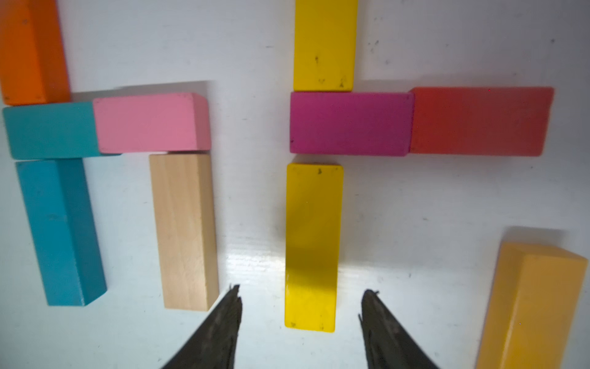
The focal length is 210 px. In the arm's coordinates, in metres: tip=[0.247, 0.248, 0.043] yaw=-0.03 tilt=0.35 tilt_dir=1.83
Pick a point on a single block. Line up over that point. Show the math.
Single block: at (530, 303)
Where the gripper would land: (308, 273)
Offset right in the picture ≈ 0.117 m
Offset up in the picture ≈ -0.008 m
Picture right, in the arm's axes = (cos(yaw), sin(yaw)) = (cos(-0.03), sin(-0.03)) = (1.000, -0.030)
Picture up, in the arm's axes = (-sin(yaw), cos(yaw)) = (0.030, 1.000)
Move = offset right · picture right + offset up · picture up = 0.117 · (1.000, -0.030) + (-0.008) · (0.030, 1.000) = (0.117, -0.012) m
Goal = tip + move = (0.247, 0.248) + (0.117, -0.012) = (0.364, 0.236) m
Length of the move = √(0.117² + (-0.012)²) = 0.118 m
Lined up already (within 0.02 m)? 0.118 ≥ 0.02, so no
